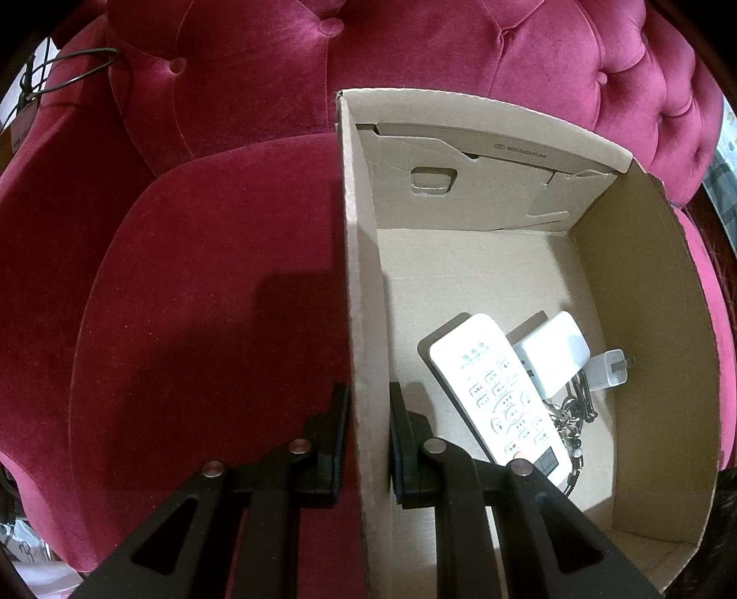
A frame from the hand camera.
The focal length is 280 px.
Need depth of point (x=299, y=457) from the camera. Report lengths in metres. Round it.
0.07m.
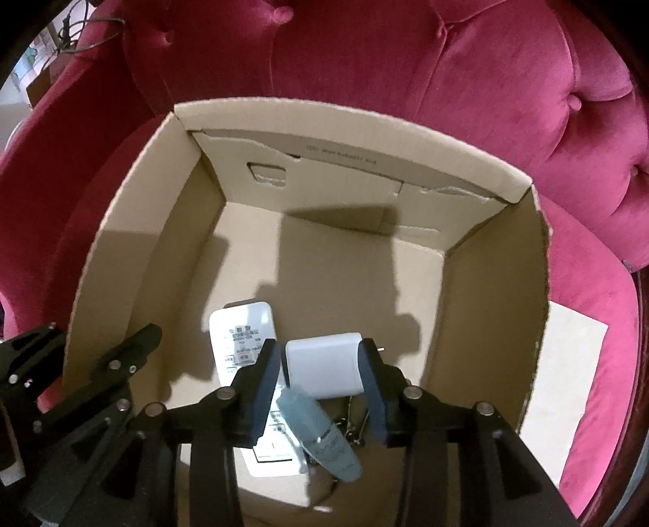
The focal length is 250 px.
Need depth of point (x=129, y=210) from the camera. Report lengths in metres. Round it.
0.10m.
